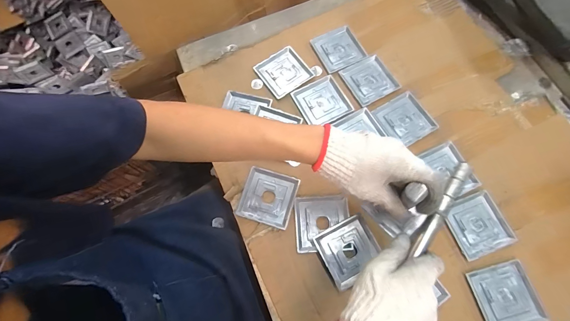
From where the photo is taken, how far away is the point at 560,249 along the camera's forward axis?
45.7 centimetres

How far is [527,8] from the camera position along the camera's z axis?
1.701 feet

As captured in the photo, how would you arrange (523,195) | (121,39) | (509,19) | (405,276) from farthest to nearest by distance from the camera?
(121,39)
(509,19)
(523,195)
(405,276)

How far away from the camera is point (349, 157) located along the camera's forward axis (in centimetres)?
33.2

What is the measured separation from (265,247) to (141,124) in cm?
27.3

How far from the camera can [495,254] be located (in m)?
0.449

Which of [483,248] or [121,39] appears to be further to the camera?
[121,39]

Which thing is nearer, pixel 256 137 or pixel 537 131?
pixel 256 137

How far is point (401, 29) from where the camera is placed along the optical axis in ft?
1.966

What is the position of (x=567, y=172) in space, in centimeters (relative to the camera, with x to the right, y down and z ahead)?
(48.5, 2.0, 48.8)

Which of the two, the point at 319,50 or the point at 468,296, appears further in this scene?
the point at 319,50

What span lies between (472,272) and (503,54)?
1.404 ft

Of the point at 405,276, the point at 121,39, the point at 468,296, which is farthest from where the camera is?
the point at 121,39

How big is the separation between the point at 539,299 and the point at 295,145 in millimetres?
446

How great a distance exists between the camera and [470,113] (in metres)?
0.532

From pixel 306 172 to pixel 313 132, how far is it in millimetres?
169

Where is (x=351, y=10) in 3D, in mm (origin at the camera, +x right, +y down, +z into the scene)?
(145, -324, 616)

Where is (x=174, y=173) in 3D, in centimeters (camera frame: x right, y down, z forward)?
(-42.0, 4.9, 107.6)

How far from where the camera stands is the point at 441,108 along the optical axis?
0.538 m

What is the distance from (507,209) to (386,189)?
28.0 centimetres

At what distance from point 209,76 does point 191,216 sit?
0.922ft

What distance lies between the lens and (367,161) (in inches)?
12.77

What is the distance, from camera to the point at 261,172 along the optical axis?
0.506 meters
